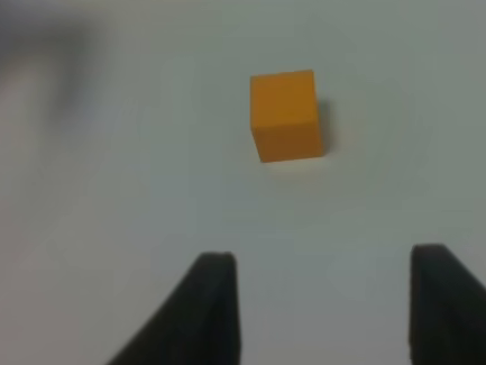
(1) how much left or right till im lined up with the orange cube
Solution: Approximately 0.007 m to the left.
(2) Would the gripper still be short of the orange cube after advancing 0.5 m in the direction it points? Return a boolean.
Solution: false
